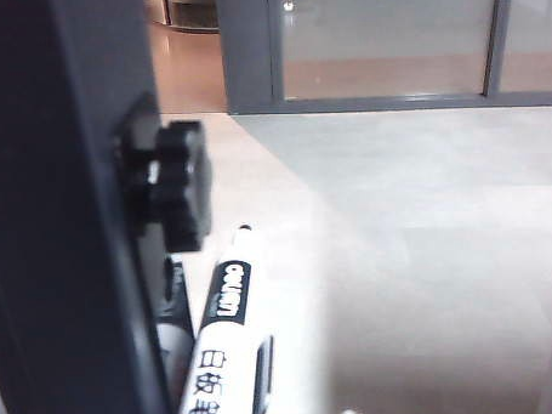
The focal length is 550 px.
1. So how far away from us is pixel 137,265 in this picture, in m? Tell me briefly.
About 0.09 metres.
2. Quick sanity check: pixel 375,182 more than 1 metre out from the camera?
yes
3. In the actual world, pixel 303,120 is how far from pixel 137,265, in m? Tell me briefly.
The distance is about 2.61 metres.
4. I'd like the distance from the camera to pixel 531,260. Measure in m. Tell me briefly.
Depth: 1.62 metres.
